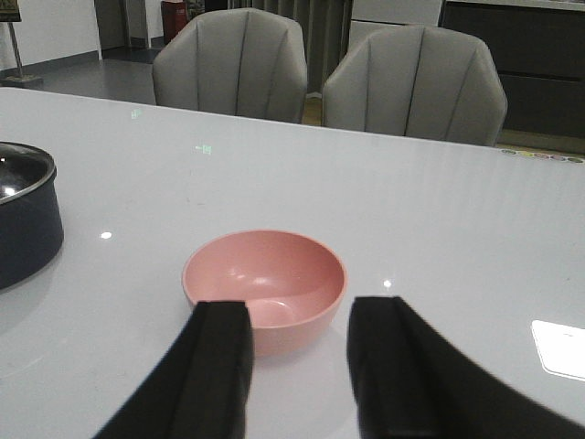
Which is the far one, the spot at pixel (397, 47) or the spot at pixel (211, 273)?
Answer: The spot at pixel (397, 47)
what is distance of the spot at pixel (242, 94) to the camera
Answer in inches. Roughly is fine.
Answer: 56 in
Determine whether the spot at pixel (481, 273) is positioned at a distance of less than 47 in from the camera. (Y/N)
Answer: Y
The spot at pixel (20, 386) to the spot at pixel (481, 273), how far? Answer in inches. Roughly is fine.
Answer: 17 in
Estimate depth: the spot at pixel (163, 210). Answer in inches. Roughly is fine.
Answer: 23 in
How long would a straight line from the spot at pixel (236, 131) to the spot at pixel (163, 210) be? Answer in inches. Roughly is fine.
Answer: 13 in
